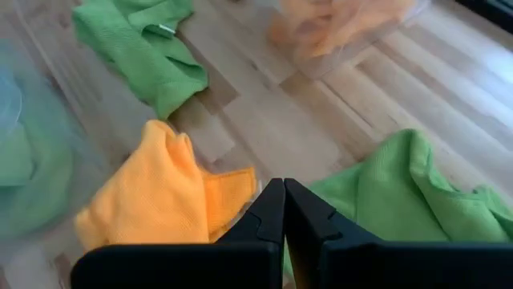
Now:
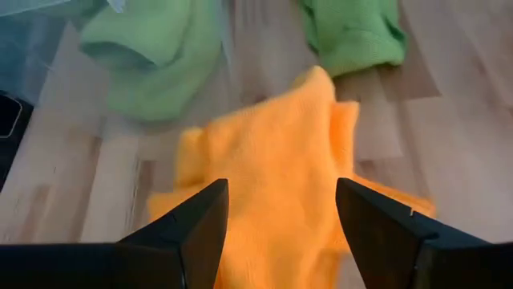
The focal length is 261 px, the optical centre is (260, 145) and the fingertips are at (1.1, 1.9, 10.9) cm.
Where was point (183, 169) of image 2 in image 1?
[90, 243]
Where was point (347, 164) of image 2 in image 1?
[196, 174]
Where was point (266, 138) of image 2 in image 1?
[134, 189]
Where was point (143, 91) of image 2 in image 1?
[20, 207]
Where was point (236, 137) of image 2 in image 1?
[115, 199]
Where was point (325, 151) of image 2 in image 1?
[178, 175]
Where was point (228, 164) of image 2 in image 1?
[118, 220]
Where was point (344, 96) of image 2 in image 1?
[182, 124]
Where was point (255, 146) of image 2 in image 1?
[130, 198]
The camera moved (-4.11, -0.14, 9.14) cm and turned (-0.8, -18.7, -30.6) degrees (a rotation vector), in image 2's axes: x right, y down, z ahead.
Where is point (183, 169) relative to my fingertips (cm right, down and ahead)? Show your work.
Same point in image 1: (90, 243)
Lens distortion: small, but the point shifts too little to triangulate reliably
Depth ≈ 17.3 cm
Right of the camera = (x - centre x) * depth / focal length = (183 - 260) * 17.3 / 261 = -5.1 cm
Down from the camera = (y - centre y) * depth / focal length = (169 - 145) * 17.3 / 261 = 1.6 cm
Offset = (right, down, depth) - fingertips = (-5.1, 1.6, 17.3) - (1.1, 1.9, 10.9) = (-6.2, -0.3, 6.4) cm
Between the fingers? no
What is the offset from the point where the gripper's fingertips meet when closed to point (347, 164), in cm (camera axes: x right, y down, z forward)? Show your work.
Same point in image 1: (196, 174)
Lens distortion: small
Without the rotation = (196, 174) rotated by (0.8, 18.7, 30.6) degrees = (274, 156)
Parallax in x = 274 - 347 = -73 px
Pixels from centre = 274 - 260 = 14 px
Depth = (focal length * move right - pixels from centre * move ahead) / parallax = (261 * (-4.11) - 14 * 9.14) / (-73) = (-1072.71 - 127.96) / (-73) = -1200.67 / (-73) = 16.4 cm
Right of the camera = (x - centre x) * depth / focal length = (347 - 260) * 16.4 / 261 = 5.5 cm
Down from the camera = (y - centre y) * depth / focal length = (164 - 145) * 16.4 / 261 = 1.2 cm
Offset = (right, down, depth) - fingertips = (5.5, 1.2, 16.4) - (1.1, 1.9, 10.9) = (4.4, -0.7, 5.5) cm
Between the fingers? no
